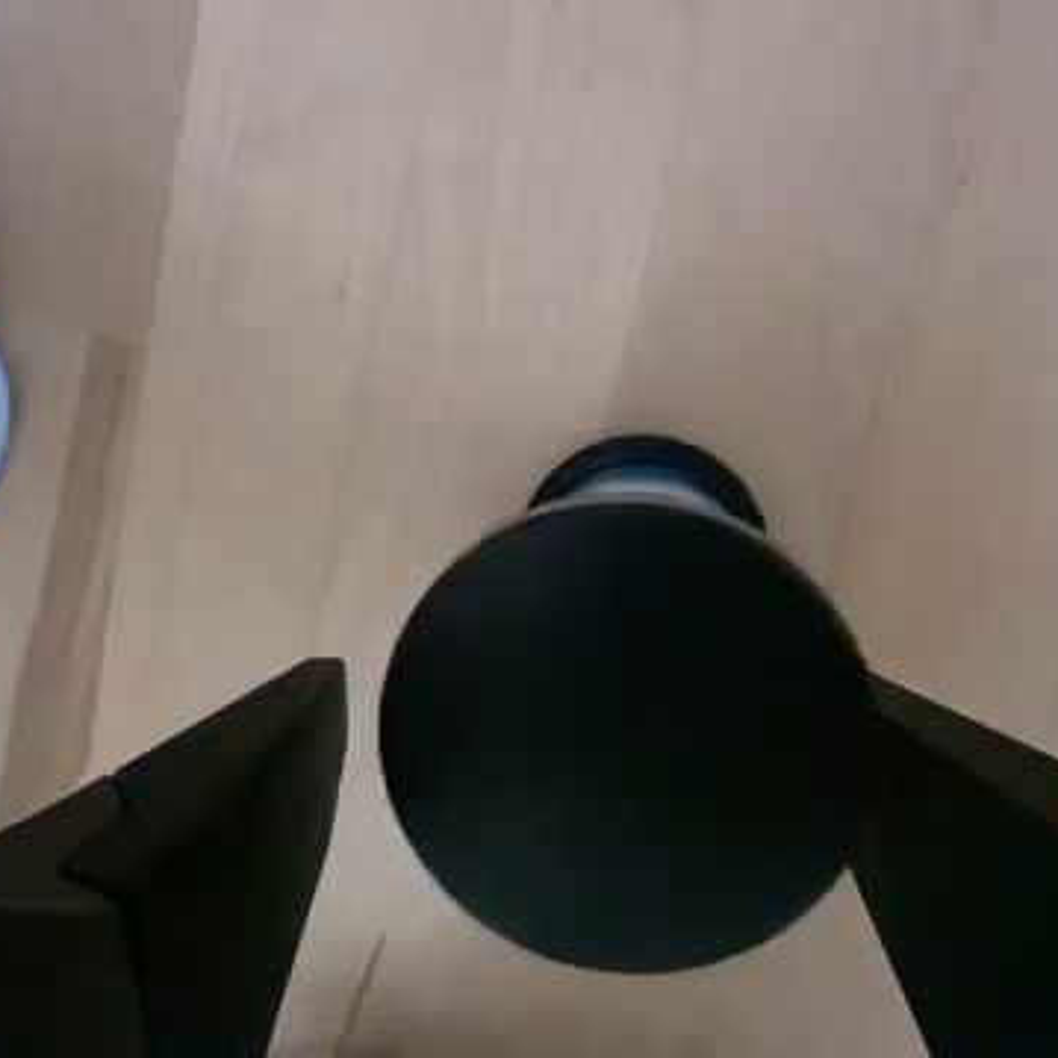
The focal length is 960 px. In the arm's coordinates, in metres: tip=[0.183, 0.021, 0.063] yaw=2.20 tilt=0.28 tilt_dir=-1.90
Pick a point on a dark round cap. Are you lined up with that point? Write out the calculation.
Dark round cap: at (629, 714)
Going straight down, the gripper lands at: (577, 703)
Offset right in the picture ≈ 0.007 m
Offset up in the picture ≈ 0.004 m
Picture right, in the arm's axes = (cos(yaw), sin(yaw)) = (cos(2.20), sin(2.20)) = (-0.589, 0.808)
Picture up, in the arm's axes = (-sin(yaw), cos(yaw)) = (-0.808, -0.589)
Move = offset right * picture right + offset up * picture up = 0.007 * (-0.589, 0.808) + 0.004 * (-0.808, -0.589) = (-0.007, 0.003) m
New position = tip + move = (0.183, 0.021) + (-0.007, 0.003) = (0.176, 0.024) m
Distance to move = sqrt((-0.007)^2 + 0.003^2) = 0.008 m
Lined up (within 0.02 m)? 0.008 < 0.02, so yes
